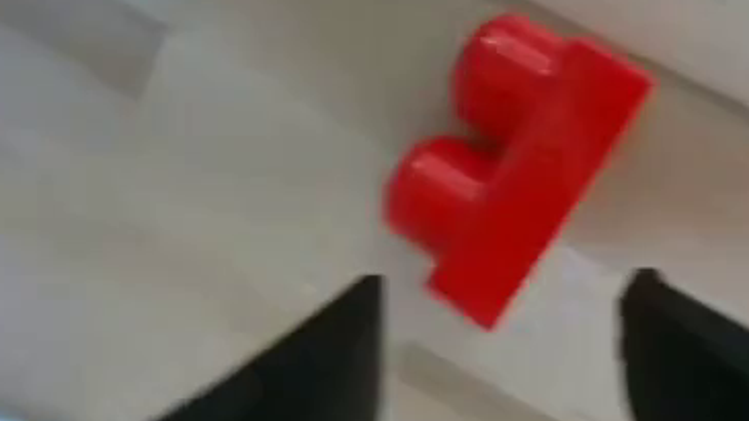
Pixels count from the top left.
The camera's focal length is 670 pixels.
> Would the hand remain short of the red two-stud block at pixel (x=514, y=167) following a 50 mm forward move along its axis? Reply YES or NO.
NO
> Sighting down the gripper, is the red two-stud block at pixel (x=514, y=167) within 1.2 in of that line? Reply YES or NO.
YES
